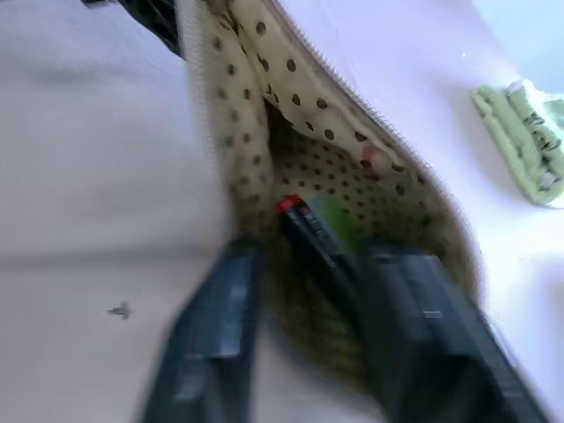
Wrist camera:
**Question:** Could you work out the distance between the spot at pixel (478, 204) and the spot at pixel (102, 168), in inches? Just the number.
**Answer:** 11.8

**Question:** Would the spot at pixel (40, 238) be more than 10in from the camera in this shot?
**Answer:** No

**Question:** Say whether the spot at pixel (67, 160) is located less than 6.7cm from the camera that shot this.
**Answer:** No

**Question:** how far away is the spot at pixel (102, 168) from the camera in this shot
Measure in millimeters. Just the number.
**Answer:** 173

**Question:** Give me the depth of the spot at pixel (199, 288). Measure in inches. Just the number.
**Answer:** 2.8

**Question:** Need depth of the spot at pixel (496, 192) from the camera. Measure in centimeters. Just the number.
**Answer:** 33.0

